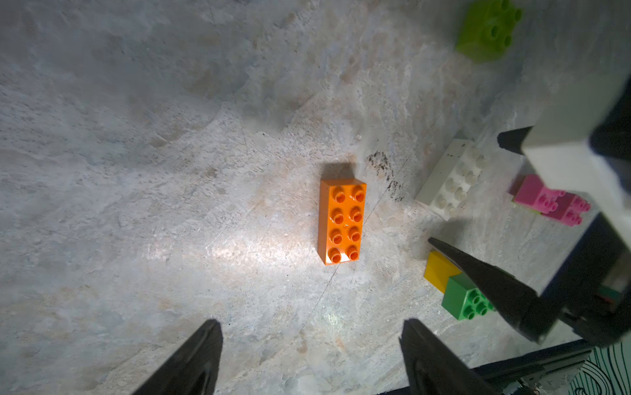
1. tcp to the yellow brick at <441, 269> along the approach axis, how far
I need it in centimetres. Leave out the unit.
11.4
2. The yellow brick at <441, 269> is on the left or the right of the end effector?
right
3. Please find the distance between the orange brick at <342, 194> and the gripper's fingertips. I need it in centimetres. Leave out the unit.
9.1
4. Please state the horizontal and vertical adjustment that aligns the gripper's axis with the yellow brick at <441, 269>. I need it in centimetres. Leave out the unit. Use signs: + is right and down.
(13.5, 7.4)
